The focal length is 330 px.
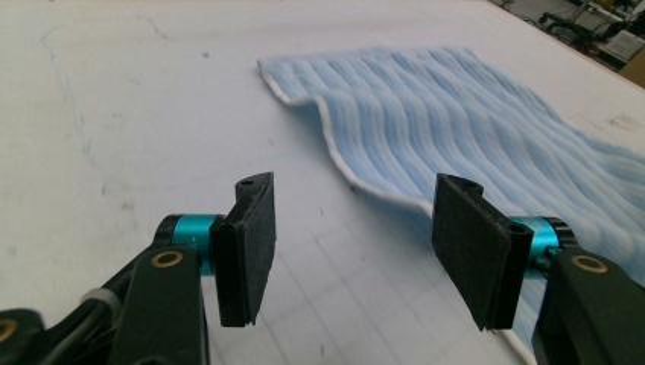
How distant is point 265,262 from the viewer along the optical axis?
0.294 ft

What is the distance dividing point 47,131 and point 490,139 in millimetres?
280

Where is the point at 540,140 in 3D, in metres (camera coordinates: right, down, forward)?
(0.177, -0.034, 0.266)

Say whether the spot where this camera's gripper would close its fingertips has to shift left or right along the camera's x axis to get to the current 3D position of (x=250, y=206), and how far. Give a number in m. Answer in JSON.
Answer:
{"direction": "left", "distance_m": 0.027}

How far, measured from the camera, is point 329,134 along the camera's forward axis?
0.212 metres

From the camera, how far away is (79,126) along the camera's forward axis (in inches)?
6.85

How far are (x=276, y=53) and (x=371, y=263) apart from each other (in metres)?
0.194

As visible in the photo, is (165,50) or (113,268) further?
(165,50)

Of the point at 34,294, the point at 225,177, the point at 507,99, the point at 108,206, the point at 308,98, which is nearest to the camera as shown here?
the point at 34,294

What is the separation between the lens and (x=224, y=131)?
0.198m

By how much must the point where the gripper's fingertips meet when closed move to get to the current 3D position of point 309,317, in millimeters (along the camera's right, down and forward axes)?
(-15, 48, 23)

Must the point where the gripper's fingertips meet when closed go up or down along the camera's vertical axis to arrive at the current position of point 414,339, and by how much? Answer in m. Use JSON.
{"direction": "down", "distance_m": 0.060}

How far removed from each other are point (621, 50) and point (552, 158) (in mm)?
3297

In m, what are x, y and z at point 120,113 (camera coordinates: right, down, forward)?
(-0.115, -0.040, 0.188)

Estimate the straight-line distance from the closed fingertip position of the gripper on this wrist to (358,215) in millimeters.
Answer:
67

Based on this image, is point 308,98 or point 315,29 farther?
point 315,29

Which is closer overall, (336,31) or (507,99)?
(507,99)

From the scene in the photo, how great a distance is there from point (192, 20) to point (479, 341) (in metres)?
0.305

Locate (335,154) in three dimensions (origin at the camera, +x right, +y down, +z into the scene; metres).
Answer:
(0.008, -0.018, 0.207)

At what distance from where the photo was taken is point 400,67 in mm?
305

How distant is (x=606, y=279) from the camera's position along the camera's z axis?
61 millimetres

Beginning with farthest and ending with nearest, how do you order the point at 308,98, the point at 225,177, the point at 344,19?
1. the point at 344,19
2. the point at 308,98
3. the point at 225,177

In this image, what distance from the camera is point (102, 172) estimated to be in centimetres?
15.9

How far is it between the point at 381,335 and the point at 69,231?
13.7cm

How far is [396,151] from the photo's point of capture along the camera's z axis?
0.225 m

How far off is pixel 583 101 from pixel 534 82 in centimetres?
6.0

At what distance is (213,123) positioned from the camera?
0.654ft
